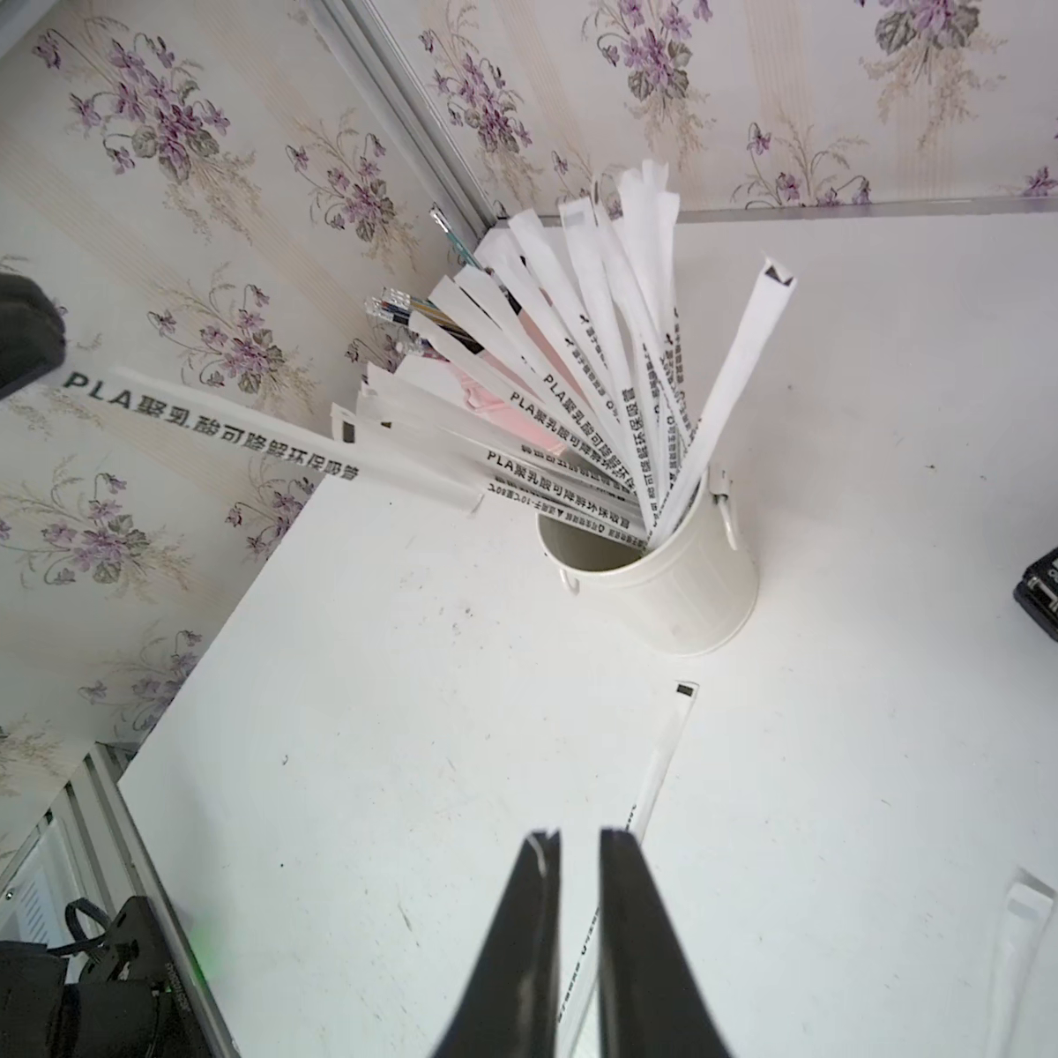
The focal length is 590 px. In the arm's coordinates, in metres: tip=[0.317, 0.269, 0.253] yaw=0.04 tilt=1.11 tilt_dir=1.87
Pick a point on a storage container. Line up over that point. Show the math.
Storage container: pixel (676, 585)
Spot straight below the gripper: (813, 922)
Gap right in the picture ≈ -0.025 m
Gap up in the picture ≈ 0.131 m
Picture right, in the arm's axes = (cos(yaw), sin(yaw)) = (cos(0.04), sin(0.04)) = (0.999, 0.040)
Picture up, in the arm's axes = (-sin(yaw), cos(yaw)) = (-0.040, 0.999)
Move = gap right × picture right + gap up × picture up = -0.025 × (0.999, 0.040) + 0.131 × (-0.040, 0.999) = (-0.030, 0.130) m
Target = tip + move = (0.317, 0.269) + (-0.030, 0.130) = (0.287, 0.399) m
Distance to move = √((-0.030)² + 0.130²) = 0.133 m
Lined up already (within 0.02 m)? 0.133 ≥ 0.02, so no
